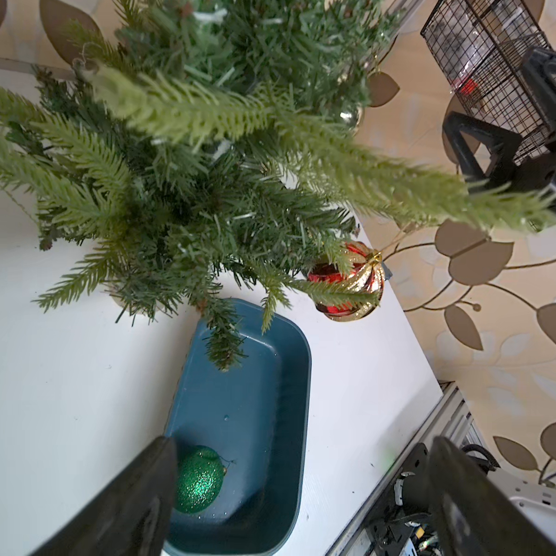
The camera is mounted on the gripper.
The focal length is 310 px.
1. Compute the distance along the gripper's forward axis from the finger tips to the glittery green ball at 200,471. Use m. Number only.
0.13
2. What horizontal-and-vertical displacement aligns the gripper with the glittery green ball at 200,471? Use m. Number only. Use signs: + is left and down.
(0.10, 0.22)
